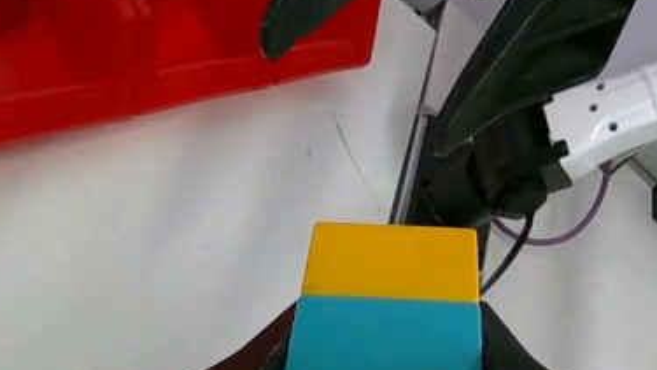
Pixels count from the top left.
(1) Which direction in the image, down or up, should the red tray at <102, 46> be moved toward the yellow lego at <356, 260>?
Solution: Down
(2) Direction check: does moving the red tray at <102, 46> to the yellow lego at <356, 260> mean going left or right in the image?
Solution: Right
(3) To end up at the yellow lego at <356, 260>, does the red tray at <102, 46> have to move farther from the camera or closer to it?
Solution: Closer
